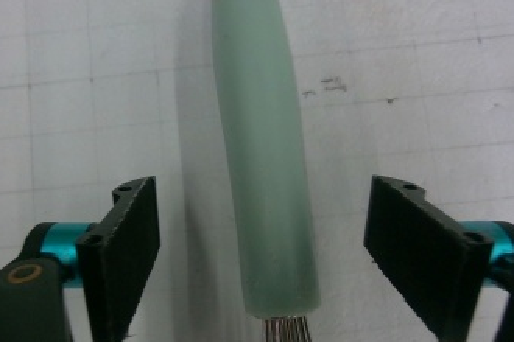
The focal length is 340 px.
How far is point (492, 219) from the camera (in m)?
0.115
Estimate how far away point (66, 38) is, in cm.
12.5
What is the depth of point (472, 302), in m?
0.067
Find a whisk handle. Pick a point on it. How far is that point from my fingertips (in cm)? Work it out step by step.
Where the fingertips would meet: at (254, 205), depth ≈ 11.2 cm
Whisk handle: at (268, 179), depth ≈ 9.5 cm
Ahead = object depth - fingertip depth = 9.5 - 11.2 = -1.7 cm
Right of the fingertips ≈ 0.3 cm
Down from the fingertips ≈ -0.8 cm
Distance = √(ahead² + right² + down²) = √((-1.7)² + 0.3² + (-0.8)²) = 1.9 cm
